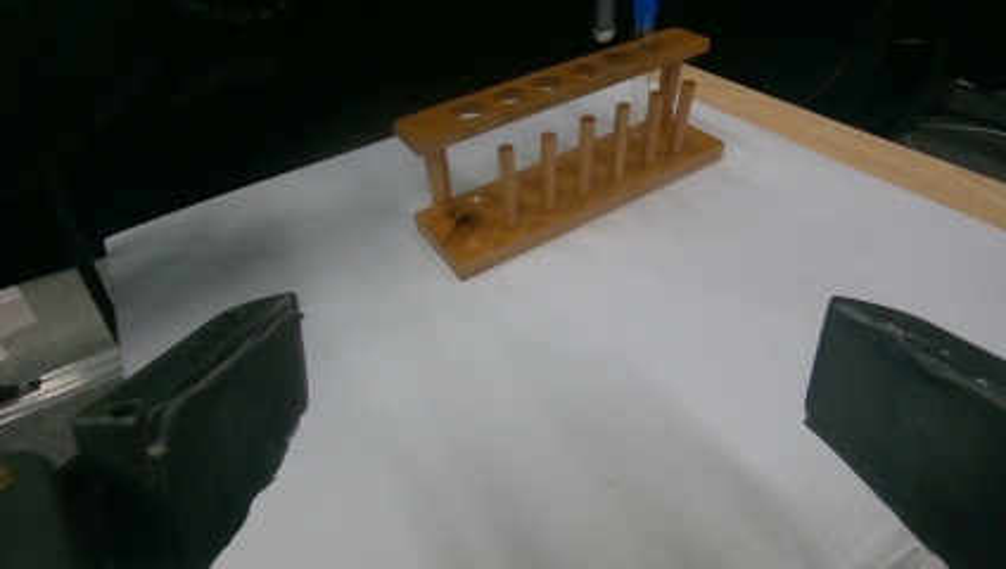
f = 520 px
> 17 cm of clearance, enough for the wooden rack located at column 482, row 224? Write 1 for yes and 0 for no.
1
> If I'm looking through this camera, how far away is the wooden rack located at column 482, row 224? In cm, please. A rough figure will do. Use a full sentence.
The wooden rack located at column 482, row 224 appears at a camera distance of 35 cm.
